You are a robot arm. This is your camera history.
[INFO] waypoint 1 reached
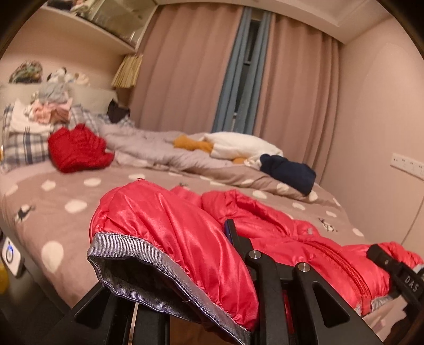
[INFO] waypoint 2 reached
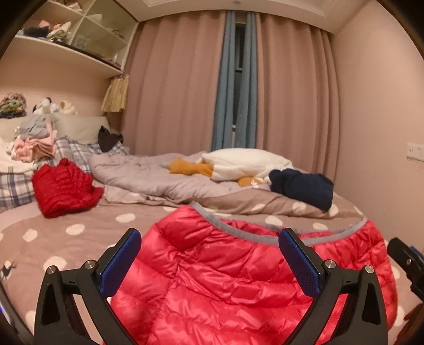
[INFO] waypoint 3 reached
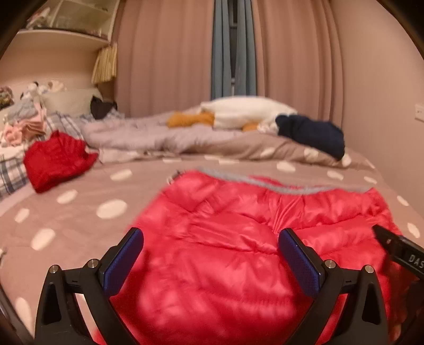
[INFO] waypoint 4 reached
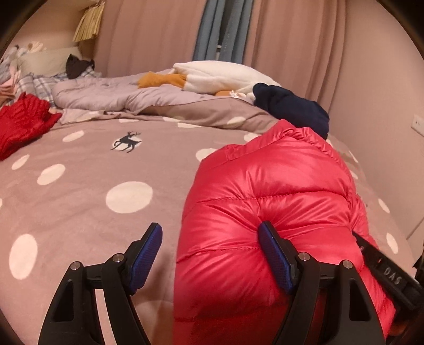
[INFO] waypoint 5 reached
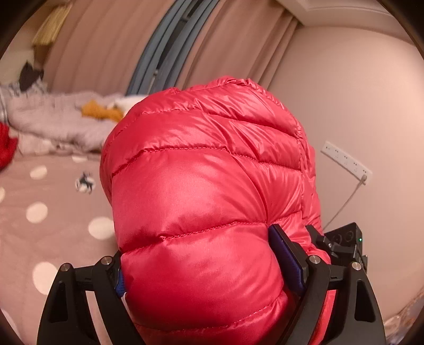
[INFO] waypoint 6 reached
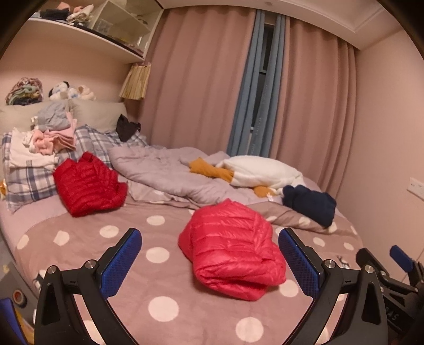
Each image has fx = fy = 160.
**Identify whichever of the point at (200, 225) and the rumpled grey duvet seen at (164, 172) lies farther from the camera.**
The rumpled grey duvet seen at (164, 172).

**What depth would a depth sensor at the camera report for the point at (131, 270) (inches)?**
13.6 inches.

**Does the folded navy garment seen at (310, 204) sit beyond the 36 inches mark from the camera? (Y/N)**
N.

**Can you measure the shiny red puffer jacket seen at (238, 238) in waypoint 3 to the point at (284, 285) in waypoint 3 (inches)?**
2.0 inches.

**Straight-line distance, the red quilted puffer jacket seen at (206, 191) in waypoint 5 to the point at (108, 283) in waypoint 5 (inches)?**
2.8 inches.

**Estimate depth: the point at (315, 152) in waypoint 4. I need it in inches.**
5.1 inches.

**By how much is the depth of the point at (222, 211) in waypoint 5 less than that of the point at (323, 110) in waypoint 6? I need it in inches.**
44.2 inches.

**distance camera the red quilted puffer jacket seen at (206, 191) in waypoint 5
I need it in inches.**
3.4 inches.

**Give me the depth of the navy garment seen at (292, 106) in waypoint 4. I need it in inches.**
19.4 inches.

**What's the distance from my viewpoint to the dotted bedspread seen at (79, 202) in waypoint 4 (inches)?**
6.9 inches.

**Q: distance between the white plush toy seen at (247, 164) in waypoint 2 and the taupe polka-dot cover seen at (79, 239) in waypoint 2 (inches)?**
30.6 inches.

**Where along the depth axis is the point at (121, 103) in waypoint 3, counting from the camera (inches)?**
53.7 inches.

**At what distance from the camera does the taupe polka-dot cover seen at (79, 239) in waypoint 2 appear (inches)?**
12.8 inches.

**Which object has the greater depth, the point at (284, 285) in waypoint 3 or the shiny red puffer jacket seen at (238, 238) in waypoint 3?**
The shiny red puffer jacket seen at (238, 238) in waypoint 3.

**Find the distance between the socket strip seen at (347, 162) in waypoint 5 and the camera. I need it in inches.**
29.9 inches.

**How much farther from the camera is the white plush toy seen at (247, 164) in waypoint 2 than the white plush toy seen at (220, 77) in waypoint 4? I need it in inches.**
9.3 inches.

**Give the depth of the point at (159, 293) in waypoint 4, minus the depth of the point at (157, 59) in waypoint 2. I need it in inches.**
-47.5 inches.

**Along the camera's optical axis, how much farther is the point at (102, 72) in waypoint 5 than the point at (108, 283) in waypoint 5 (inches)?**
34.4 inches.

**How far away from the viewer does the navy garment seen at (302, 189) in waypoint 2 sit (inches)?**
25.0 inches.

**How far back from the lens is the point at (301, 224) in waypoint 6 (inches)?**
26.9 inches.

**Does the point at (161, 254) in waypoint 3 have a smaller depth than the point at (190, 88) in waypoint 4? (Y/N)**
Y.

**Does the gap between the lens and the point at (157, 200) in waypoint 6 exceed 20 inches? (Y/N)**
Y.

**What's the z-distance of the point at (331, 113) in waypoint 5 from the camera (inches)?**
34.0 inches.

